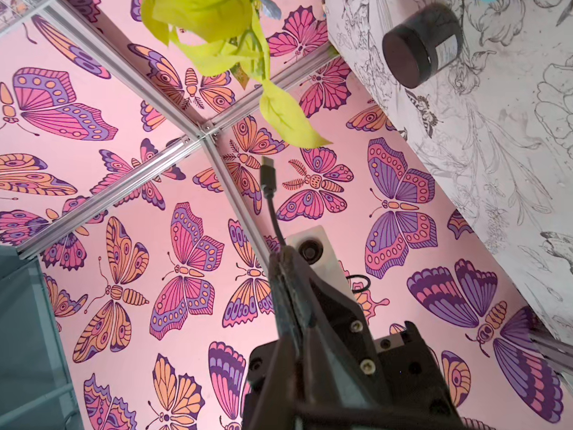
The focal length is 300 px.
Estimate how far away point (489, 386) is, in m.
0.590
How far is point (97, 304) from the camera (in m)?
0.757
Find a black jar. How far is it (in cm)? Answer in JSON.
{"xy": [423, 44], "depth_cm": 32.5}
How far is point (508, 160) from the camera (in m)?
0.377
